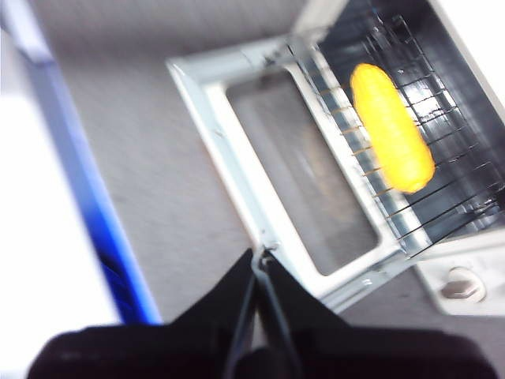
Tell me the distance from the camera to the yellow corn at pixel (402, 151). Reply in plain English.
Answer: Roughly 32.3cm.
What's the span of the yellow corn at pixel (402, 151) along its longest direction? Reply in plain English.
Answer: My estimate is 13.7cm.
